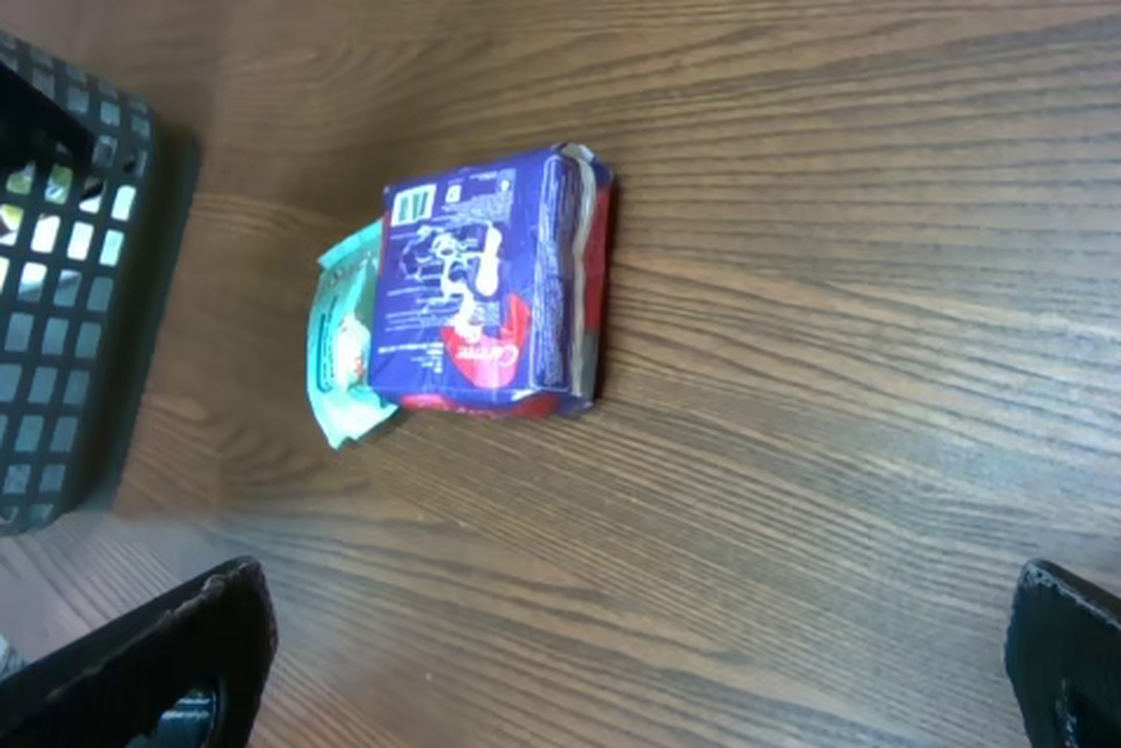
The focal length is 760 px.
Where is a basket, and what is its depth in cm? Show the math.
Pixel: (36, 228)
Edges: (44, 52), (44, 524)
Size in the image = 524 - 52 = 472 px
True size: about 34.9 cm
Distance from the camera = focal length * true size / size in the image = 760 * 34.9 / 472 = 56.2 cm
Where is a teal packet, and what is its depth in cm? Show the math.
Pixel: (348, 406)
Edges: (339, 245), (354, 437)
Size in the image = sqrt((354 - 339)^2 + (437 - 245)^2) = 193 px
True size: about 11.8 cm
Distance from the camera = focal length * true size / size in the image = 760 * 11.8 / 193 = 46.5 cm
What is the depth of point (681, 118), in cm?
38.7
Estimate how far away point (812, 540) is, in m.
0.31
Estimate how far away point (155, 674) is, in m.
0.07
